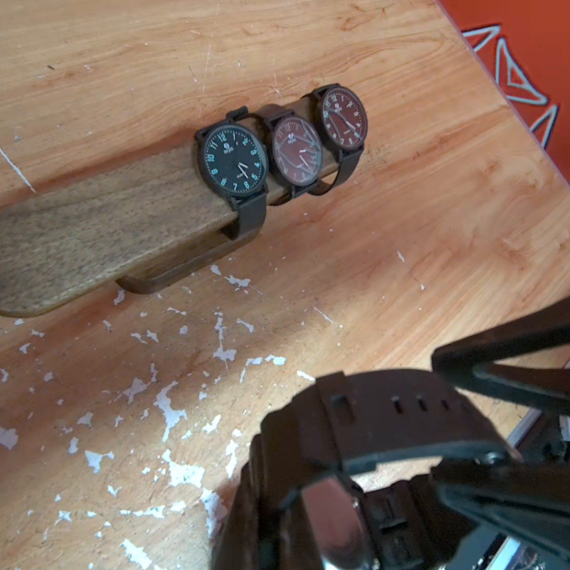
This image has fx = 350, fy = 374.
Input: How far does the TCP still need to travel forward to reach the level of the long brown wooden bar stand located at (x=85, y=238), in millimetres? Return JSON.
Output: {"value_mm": 108}
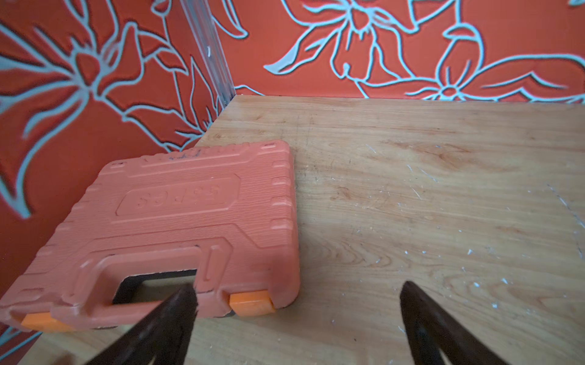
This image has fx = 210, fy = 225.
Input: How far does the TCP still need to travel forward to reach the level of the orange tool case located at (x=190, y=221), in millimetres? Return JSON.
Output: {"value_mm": 104}
